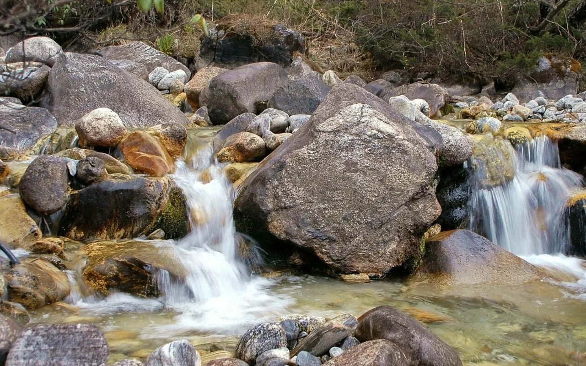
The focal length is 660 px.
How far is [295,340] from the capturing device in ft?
12.6

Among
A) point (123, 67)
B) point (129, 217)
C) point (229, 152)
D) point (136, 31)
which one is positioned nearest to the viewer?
point (129, 217)

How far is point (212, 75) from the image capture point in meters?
10.7

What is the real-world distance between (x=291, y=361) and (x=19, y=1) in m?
2.21

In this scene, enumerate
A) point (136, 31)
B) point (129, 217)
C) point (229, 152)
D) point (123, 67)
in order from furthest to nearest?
1. point (136, 31)
2. point (123, 67)
3. point (229, 152)
4. point (129, 217)

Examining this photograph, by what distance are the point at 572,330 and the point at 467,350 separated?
0.90 meters

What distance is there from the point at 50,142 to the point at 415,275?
4504mm

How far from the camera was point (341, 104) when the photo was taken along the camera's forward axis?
554 centimetres

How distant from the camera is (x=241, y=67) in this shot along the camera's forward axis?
1002 cm

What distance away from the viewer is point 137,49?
11.8 m

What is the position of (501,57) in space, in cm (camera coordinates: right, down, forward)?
(374, -225, 1177)

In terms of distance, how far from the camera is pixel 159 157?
22.5ft

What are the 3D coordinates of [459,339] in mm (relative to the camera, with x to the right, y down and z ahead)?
(1018, 954, 4018)

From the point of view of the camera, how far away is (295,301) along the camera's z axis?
4810 mm

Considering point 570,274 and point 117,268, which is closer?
point 117,268

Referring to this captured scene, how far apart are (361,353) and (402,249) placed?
213cm

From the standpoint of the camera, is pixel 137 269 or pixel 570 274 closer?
pixel 137 269

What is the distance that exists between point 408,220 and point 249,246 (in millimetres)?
1344

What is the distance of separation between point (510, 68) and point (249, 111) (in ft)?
16.2

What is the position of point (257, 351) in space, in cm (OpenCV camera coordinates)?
(-19, 91, 359)

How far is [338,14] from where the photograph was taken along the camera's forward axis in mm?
14427

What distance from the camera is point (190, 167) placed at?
7263 mm

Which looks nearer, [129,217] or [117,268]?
[117,268]
